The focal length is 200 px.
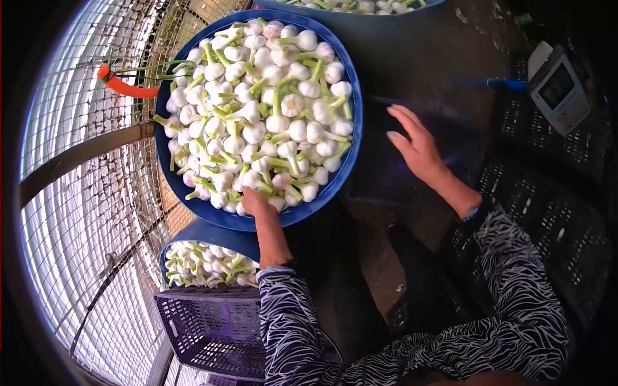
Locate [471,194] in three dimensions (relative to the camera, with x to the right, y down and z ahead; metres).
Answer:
(0.252, 0.004, 0.253)

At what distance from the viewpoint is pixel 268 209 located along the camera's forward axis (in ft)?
1.358

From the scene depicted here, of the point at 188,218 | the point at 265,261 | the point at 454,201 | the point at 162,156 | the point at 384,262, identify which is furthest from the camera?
the point at 384,262

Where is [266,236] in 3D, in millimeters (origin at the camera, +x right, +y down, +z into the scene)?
(-102, 87, 371)

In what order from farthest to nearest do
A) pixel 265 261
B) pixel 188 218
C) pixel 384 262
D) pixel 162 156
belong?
pixel 384 262
pixel 188 218
pixel 162 156
pixel 265 261

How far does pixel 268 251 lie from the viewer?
35.2 centimetres

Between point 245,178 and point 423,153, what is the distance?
0.426m

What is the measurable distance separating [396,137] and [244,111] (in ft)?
1.163

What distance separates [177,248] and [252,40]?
2.056 ft

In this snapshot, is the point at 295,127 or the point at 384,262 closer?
the point at 295,127

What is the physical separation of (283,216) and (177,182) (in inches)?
13.53

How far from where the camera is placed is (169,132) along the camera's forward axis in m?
0.429

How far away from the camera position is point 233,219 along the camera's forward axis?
56.3 centimetres

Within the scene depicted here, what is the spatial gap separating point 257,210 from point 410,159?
31.5 cm

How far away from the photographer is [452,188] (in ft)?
0.876

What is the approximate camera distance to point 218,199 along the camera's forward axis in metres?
0.516

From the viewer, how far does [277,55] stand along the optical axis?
1.250ft

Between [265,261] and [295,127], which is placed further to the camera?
[295,127]

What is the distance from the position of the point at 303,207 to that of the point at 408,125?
0.350 metres

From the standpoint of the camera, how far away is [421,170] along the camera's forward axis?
0.289m

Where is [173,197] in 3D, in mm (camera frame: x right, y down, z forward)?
(-534, 21, 579)

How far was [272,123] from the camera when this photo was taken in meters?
0.455
